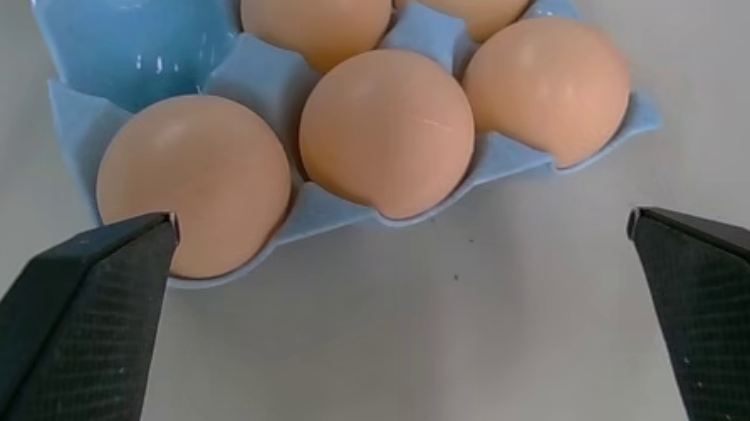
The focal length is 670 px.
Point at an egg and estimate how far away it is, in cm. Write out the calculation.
Location: (195, 158)
Edges: (124, 126), (269, 235)
Apparent span = sqrt((269 - 124)**2 + (235 - 126)**2) = 181 px
True span ~ 3.7 cm
Depth = focal length * true span / apparent span = 670 * 3.7 / 181 = 13.7 cm
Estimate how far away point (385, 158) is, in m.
0.148
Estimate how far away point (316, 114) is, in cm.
15.3
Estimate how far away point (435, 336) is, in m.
0.154
